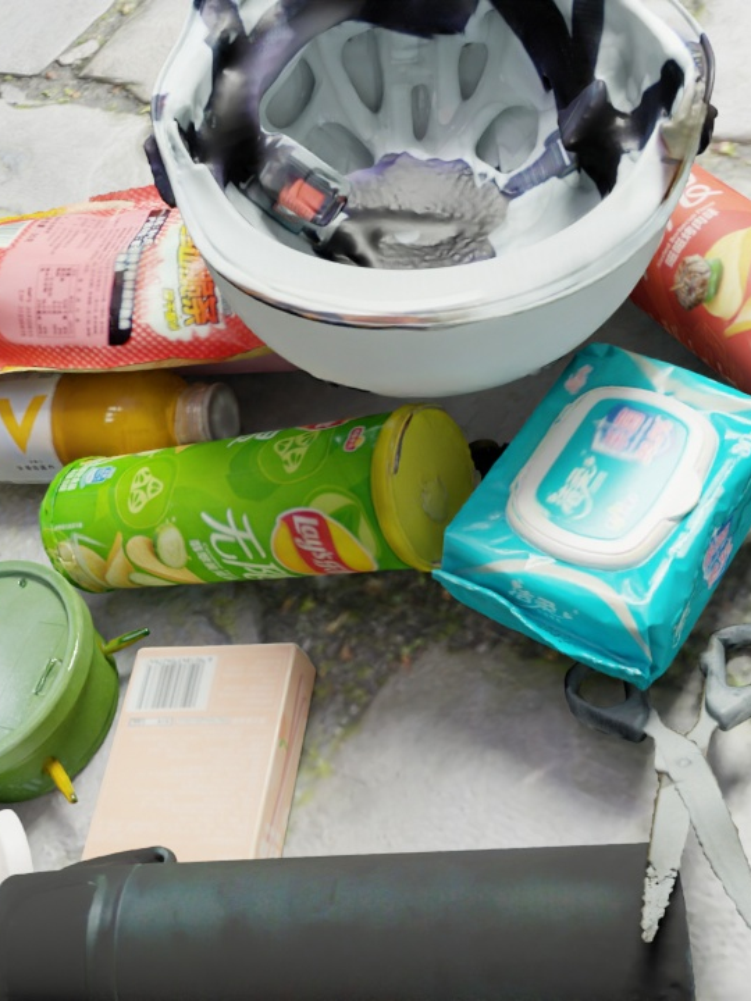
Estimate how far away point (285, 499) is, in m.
0.562
